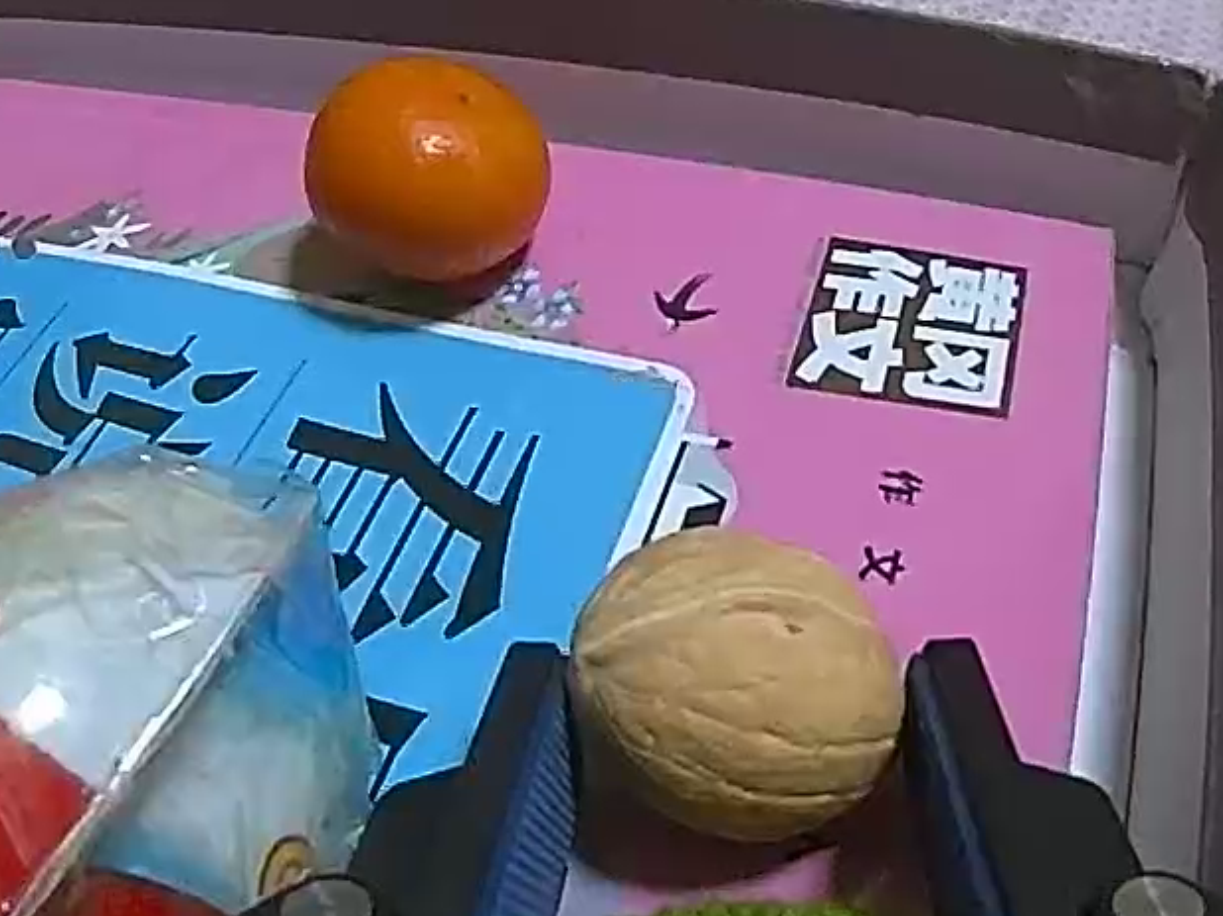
1. Suppose another picture is butted against this photo's right edge. Is the blue book nearer that shared border than the opposite edge?
no
2. Would it be accurate to say the walnut is farther from the camera than the blue book?
no
3. Laying a cloth over one half of the frame, left or right, which half leaves the red-and-white egg toy uncovered?
right
4. For a loop over y counting down from height-1 in top-left-origin pixel coordinates, which is reached first, the red-and-white egg toy or the blue book?
the red-and-white egg toy
5. When swapping the walnut and the red-and-white egg toy, which object travels toward the right of the frame: the walnut or the red-and-white egg toy?
the red-and-white egg toy
6. Which direction, right or left from the camera's perspective, does the blue book travel if someone pushes it directly away from the walnut?
left
